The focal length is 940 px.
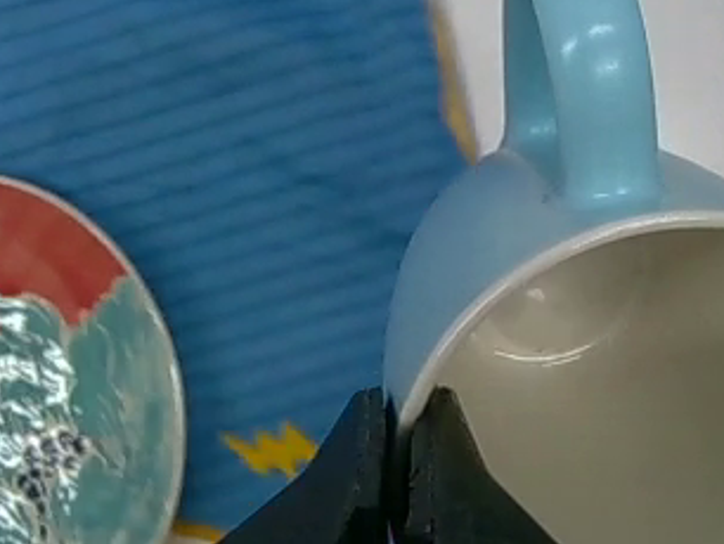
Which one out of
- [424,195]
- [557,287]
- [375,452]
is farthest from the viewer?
[424,195]

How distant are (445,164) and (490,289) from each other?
0.267 metres

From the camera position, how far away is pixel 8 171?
1.350ft

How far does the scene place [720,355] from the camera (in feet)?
0.600

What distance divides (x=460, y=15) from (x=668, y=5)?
0.290 feet

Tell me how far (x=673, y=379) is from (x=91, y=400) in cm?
27.5

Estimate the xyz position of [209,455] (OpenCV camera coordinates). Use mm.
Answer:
(-64, 77, 400)

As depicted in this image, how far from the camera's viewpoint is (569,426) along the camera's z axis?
0.662 ft

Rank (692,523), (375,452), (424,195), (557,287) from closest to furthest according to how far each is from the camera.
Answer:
1. (375,452)
2. (692,523)
3. (557,287)
4. (424,195)

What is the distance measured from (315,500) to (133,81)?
34.0cm

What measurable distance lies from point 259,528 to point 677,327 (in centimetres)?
12.8

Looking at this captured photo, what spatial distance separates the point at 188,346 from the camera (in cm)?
40.2

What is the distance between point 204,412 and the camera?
0.400 m

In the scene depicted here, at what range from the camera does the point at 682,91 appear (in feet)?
1.263

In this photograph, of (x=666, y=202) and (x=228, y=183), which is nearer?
(x=666, y=202)

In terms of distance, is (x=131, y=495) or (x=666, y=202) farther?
(x=131, y=495)

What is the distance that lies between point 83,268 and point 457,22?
0.187 meters

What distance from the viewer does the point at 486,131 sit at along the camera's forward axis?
39.5 centimetres

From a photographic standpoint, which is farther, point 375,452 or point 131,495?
point 131,495

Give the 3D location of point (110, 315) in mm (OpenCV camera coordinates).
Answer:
(-103, 18, 393)

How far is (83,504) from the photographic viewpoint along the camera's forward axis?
39.8 cm

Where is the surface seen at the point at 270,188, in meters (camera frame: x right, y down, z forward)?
(-0.038, -0.035, 0.400)

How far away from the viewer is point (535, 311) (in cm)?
20.8
